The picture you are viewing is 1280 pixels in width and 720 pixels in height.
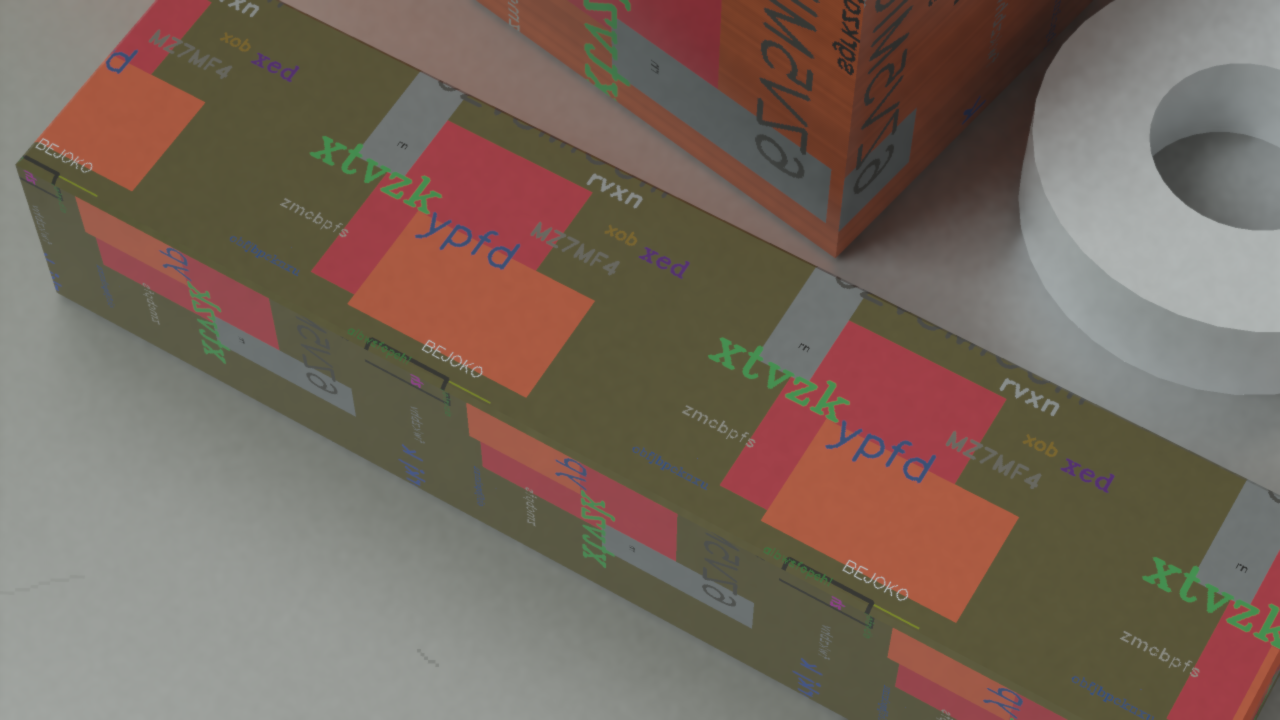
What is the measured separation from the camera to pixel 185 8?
44.3cm

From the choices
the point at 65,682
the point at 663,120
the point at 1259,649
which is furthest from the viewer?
the point at 663,120

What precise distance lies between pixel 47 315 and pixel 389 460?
0.063m

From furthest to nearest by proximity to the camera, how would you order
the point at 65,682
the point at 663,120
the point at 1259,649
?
the point at 663,120 → the point at 65,682 → the point at 1259,649

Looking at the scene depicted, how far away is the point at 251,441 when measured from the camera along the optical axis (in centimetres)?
44.7

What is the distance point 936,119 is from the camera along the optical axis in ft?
1.516

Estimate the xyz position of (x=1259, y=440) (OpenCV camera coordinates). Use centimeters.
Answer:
(9.6, 1.3, 44.8)

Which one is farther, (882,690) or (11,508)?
(11,508)

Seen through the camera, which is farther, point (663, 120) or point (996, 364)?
point (663, 120)

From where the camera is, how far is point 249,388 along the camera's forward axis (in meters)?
0.448

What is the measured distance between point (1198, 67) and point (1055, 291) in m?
0.043

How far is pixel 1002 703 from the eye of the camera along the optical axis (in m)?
0.391

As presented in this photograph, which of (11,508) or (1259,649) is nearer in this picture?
(1259,649)

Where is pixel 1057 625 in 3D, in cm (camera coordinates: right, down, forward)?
(5.6, 3.6, 39.0)

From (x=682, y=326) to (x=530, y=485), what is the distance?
0.032 m

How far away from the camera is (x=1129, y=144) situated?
0.453 m

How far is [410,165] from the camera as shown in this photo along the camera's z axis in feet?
1.405

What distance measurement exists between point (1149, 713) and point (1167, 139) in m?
0.125

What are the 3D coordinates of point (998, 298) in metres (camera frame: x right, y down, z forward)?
(0.057, -0.010, 0.461)

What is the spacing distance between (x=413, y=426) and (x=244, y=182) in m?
0.044

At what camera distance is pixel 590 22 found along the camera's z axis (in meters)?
0.467

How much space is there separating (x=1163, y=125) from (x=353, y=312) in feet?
0.461

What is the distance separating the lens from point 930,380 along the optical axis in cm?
41.0
